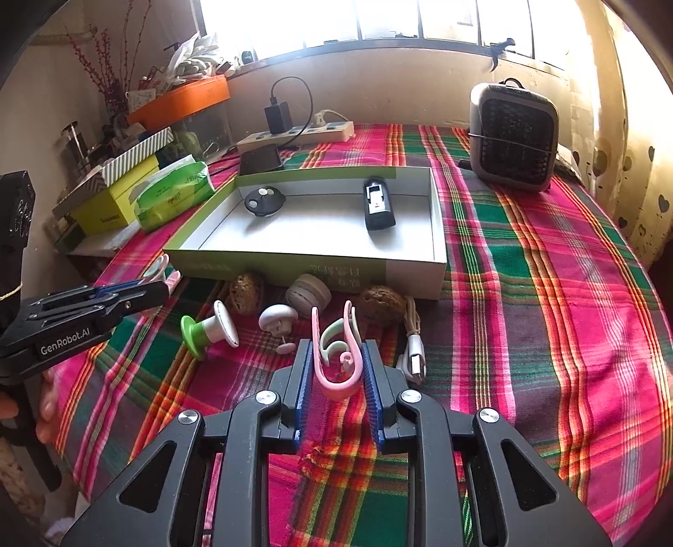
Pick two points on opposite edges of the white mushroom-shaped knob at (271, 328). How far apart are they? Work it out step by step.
Real span ≈ 2.0 cm
Endpoints: (260, 327), (291, 330)
Apparent span = √((291 − 260)² + (330 − 327)²) = 31 px
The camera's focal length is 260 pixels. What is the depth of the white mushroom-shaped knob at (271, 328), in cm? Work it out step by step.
Distance from the camera = focal length × real span / apparent span = 260 × 2.0 / 31 = 16.8 cm
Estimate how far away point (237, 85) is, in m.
0.511
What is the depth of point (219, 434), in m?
0.063
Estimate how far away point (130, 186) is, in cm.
36.6
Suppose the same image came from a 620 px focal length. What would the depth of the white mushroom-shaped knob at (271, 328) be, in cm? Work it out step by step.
Distance from the camera = focal length × real span / apparent span = 620 × 2.0 / 31 = 40.0 cm
